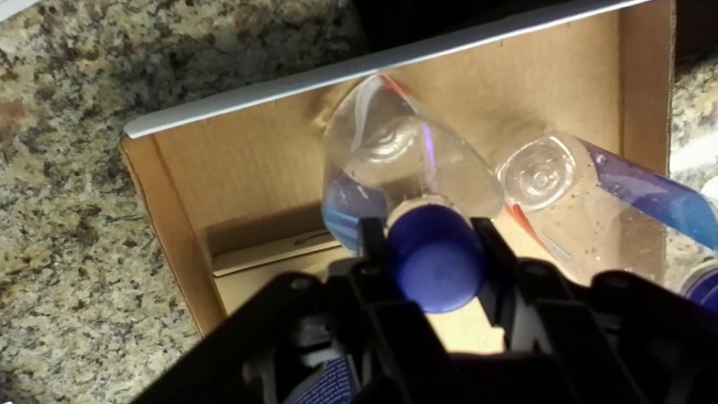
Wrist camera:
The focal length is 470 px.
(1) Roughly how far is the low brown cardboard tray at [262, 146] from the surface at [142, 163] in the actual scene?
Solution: roughly 7.4cm
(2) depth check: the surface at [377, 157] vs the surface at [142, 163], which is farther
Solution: the surface at [142, 163]
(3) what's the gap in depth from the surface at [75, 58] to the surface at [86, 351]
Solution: roughly 7.6cm
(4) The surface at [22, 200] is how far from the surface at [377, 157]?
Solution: roughly 25.4cm
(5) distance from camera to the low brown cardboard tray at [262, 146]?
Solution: roughly 31.1cm
